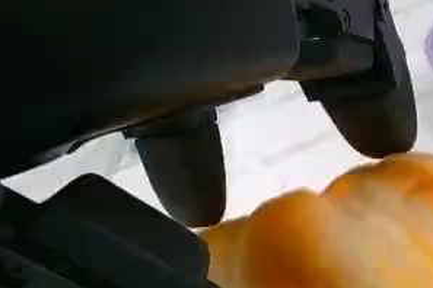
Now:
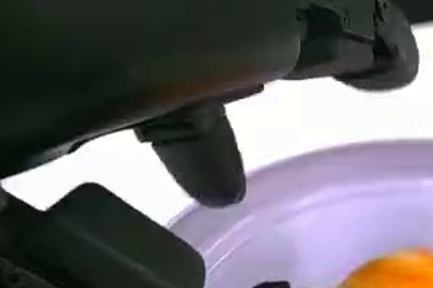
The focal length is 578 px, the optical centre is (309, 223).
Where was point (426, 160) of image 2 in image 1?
out of view
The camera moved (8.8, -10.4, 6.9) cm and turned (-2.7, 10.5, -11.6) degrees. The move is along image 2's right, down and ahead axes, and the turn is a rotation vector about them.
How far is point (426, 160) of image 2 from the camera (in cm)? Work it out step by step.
Same point in image 1: out of view, so can't triangulate
Depth ≈ 25.2 cm
